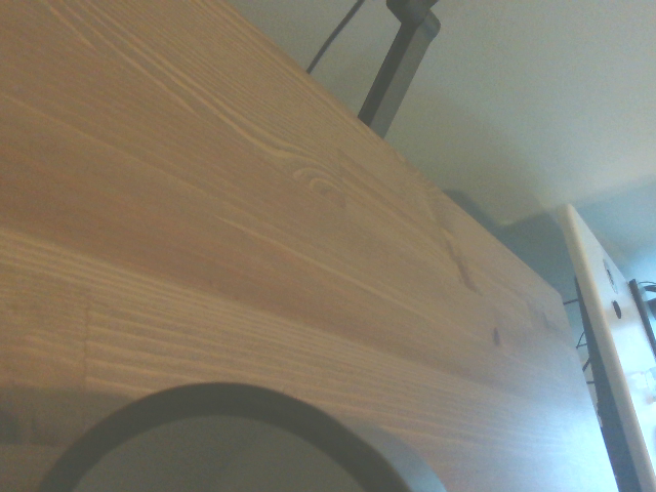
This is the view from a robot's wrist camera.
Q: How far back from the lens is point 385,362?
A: 12.9 in.
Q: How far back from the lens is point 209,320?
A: 8.9 in.
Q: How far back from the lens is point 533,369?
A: 21.9 in.
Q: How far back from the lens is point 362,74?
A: 29.4 in.
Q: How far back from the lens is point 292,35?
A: 26.7 in.
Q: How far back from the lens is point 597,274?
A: 36.0 in.
